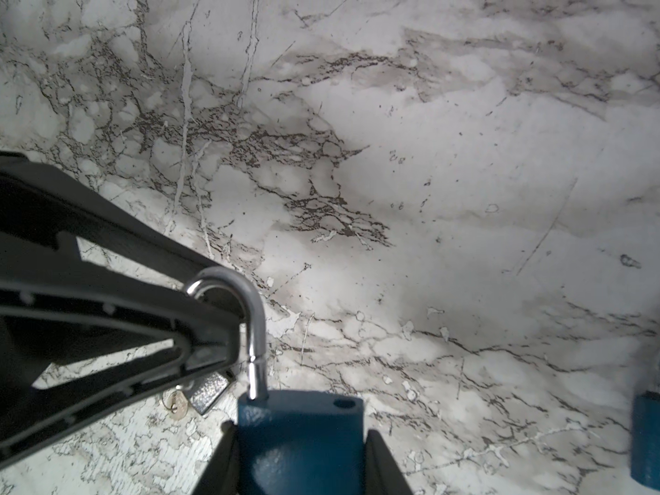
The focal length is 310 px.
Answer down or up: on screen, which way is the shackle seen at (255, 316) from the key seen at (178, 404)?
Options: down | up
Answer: up
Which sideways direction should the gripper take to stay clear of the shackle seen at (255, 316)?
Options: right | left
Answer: right
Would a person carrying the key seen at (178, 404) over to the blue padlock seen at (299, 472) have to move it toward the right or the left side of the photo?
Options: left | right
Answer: right
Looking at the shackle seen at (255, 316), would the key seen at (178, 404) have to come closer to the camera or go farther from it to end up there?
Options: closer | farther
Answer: closer
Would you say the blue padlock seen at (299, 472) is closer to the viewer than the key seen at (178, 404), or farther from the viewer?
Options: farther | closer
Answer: closer
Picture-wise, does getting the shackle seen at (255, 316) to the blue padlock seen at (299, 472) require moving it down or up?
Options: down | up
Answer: down
